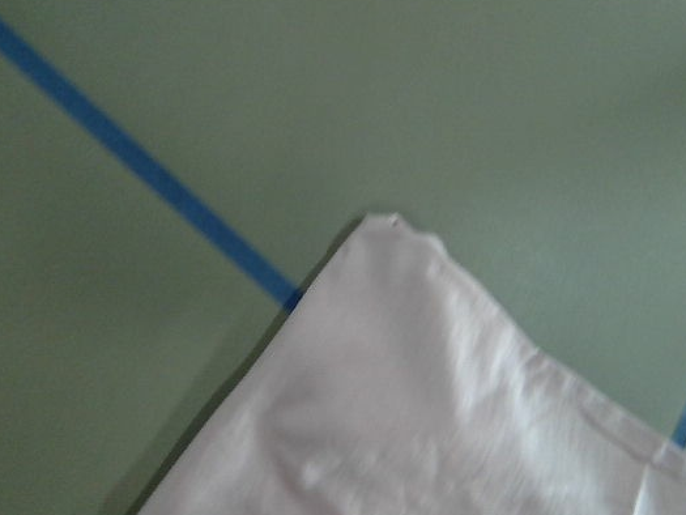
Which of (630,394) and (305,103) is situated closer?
(305,103)

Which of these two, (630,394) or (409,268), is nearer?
(409,268)

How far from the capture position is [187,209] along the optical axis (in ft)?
0.814

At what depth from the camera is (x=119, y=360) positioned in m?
0.230

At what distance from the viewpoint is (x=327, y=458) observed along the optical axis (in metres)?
0.248

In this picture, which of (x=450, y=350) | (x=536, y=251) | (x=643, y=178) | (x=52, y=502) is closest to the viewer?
(x=52, y=502)

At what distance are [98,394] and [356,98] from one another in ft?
0.551

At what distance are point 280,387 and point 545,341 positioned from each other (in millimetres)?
132

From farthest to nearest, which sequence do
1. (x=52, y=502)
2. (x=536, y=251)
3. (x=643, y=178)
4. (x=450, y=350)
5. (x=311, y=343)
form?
(x=643, y=178), (x=536, y=251), (x=450, y=350), (x=311, y=343), (x=52, y=502)

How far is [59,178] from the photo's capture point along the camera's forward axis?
0.235m

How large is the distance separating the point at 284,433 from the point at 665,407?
199mm

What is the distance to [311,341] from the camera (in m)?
0.253

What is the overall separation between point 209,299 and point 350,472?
9.1cm

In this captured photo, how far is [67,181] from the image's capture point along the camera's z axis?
235 mm

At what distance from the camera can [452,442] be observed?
266mm

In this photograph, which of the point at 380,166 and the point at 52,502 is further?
the point at 380,166

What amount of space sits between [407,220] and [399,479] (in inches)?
4.45

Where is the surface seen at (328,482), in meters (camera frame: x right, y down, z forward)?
(-0.006, 0.091, 0.246)

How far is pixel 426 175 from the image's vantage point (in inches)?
11.31

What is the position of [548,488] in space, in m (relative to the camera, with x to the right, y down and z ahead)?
(0.094, 0.106, 0.278)

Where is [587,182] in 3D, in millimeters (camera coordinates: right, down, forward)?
(129, -40, 319)

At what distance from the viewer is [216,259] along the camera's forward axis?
0.248 metres

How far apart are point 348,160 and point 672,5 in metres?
0.243
